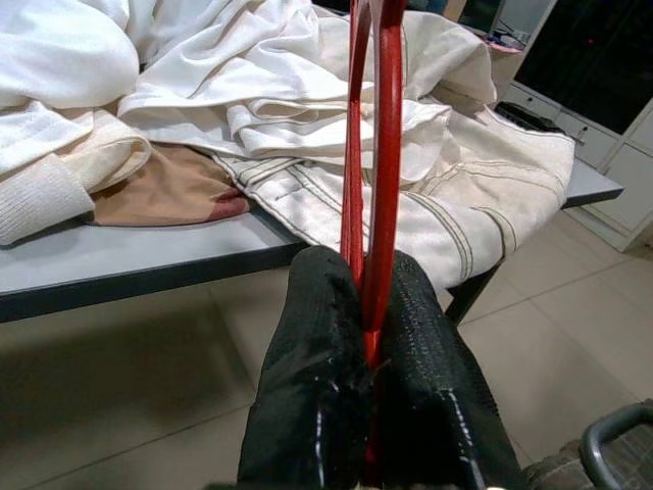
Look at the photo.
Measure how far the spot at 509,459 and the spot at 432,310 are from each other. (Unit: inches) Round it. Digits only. 1
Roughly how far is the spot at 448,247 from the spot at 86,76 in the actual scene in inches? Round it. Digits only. 8
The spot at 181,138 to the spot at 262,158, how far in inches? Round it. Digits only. 2
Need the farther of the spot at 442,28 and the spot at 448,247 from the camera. spot at 442,28
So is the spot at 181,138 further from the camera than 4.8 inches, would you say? yes
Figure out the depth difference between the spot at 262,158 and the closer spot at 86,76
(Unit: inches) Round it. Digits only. 2
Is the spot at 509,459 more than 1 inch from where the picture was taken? yes
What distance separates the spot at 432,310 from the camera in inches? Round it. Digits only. 3
